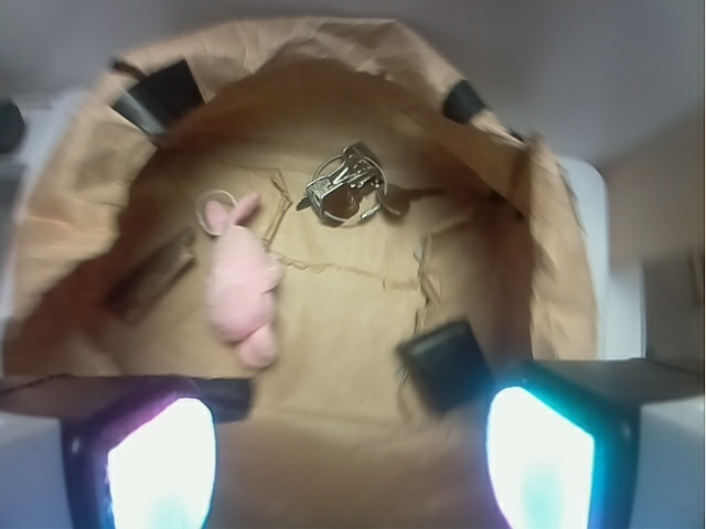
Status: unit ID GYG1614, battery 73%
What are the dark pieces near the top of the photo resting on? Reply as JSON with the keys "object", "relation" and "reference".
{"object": "dark pieces", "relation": "on", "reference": "rim of the brown paper"}

More than 20 inches between the camera and pixel <581, 211>? Write 1 for yes and 0 for no.
0

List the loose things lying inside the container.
Pink plush toy, bunch of metal items with rings, dark boxy object, brown block-like piece

How far from the camera would you say the paper basin @ <556, 255> is?
5.7 inches

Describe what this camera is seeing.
The camera looks down into an open, brown paper-lined container holding a few small things. A pink plush toy with long ears lies on the left, a bunch of metal items with rings is near the top, and a dark boxy object is at the lower right. Two gripper fingers with brightly lit tips show at the bottom corners.

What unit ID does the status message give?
The unit ID is GYG1614.

